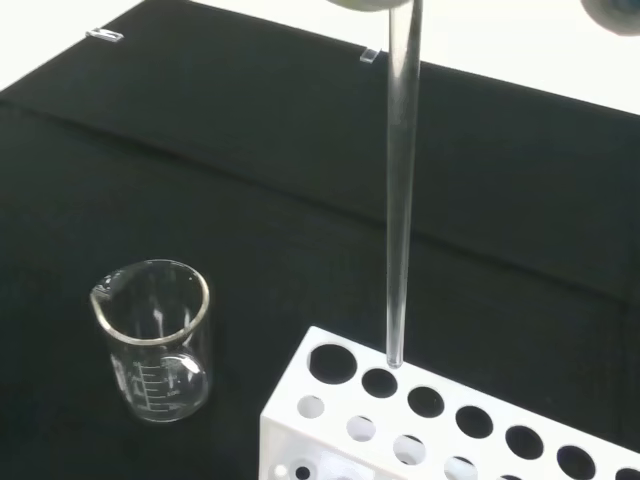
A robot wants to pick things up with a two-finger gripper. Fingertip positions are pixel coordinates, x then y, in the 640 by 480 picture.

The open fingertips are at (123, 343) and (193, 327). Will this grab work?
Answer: No

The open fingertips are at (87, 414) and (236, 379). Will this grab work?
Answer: No

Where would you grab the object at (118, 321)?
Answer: [[81, 343], [224, 314]]

